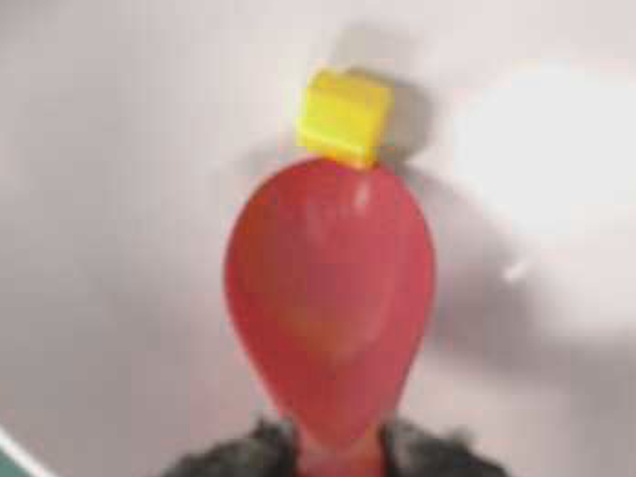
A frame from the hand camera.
What does the yellow hexagonal prism block at (342, 116) measure across? [cm]
1.6
Say the depth of the yellow hexagonal prism block at (342, 116). [cm]
21.3
For this image, determine the depth of the bowl at (19, 180). [cm]
21.4
